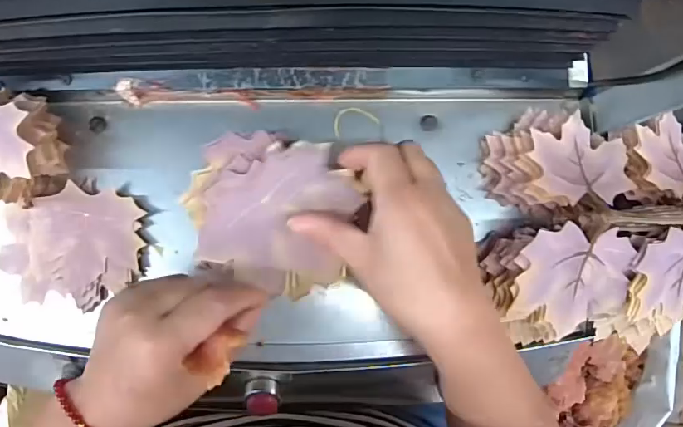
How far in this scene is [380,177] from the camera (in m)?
0.296

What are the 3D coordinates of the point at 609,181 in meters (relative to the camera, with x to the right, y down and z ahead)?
(0.195, -0.015, 0.335)

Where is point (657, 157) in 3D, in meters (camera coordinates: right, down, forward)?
(0.237, -0.030, 0.328)

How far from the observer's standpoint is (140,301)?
269 mm

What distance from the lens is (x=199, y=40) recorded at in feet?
0.928

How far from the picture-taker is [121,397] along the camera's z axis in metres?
0.253

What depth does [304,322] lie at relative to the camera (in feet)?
1.187

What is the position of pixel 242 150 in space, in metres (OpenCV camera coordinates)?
(-0.064, -0.040, 0.325)

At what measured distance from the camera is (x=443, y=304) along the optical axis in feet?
0.918

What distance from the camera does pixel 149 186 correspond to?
0.359m

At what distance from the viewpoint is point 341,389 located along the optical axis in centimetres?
39.3

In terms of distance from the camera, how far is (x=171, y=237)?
0.356 meters
